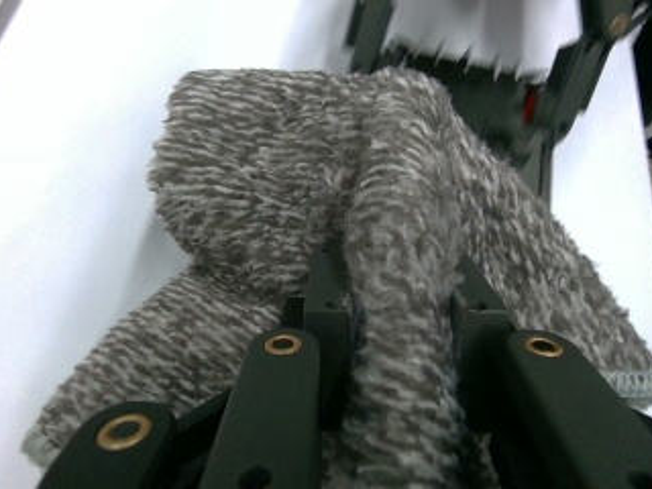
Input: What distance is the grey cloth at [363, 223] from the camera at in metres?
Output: 0.080 meters
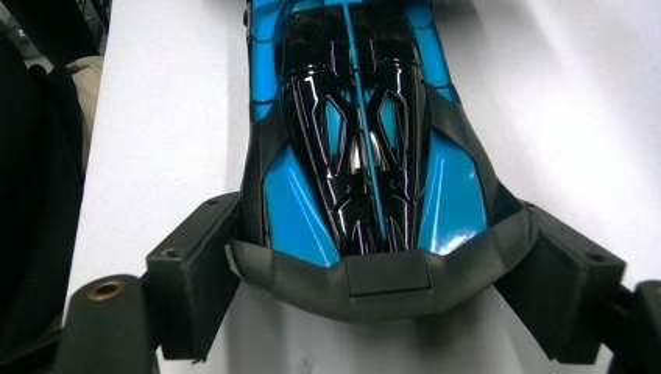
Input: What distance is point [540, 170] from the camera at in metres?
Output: 0.116 meters
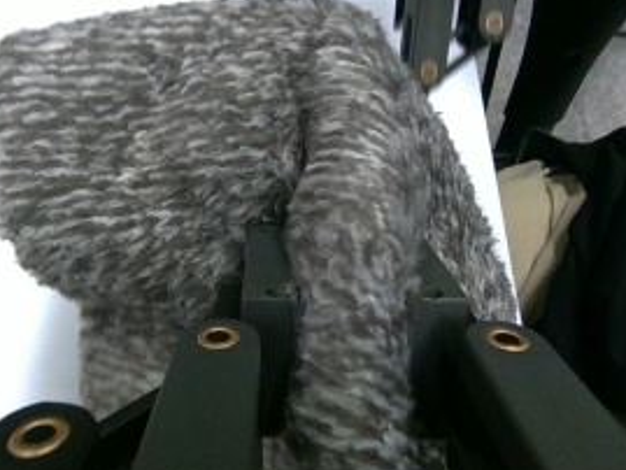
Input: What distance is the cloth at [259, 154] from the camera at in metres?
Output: 0.094 meters
